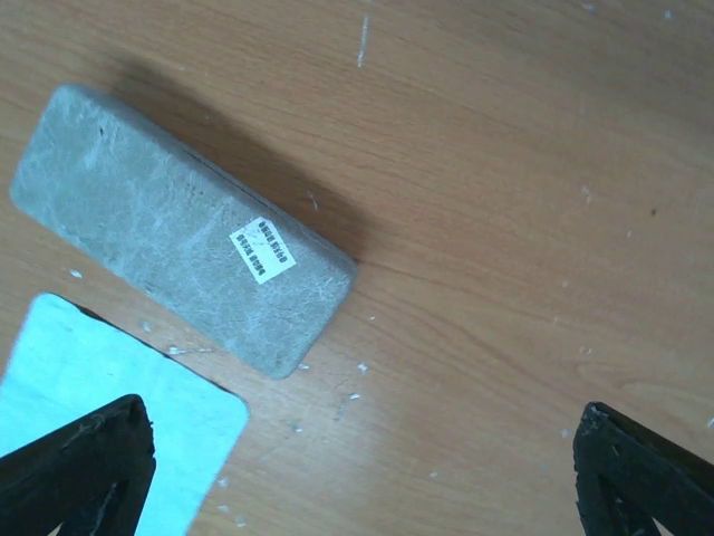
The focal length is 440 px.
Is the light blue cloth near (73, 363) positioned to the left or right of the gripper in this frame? Left.
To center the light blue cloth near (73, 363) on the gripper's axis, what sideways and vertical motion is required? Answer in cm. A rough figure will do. The gripper should go 17 centimetres left and 9 centimetres down.
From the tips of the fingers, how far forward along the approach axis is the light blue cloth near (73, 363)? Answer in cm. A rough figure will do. 13 centimetres in the pointing direction.
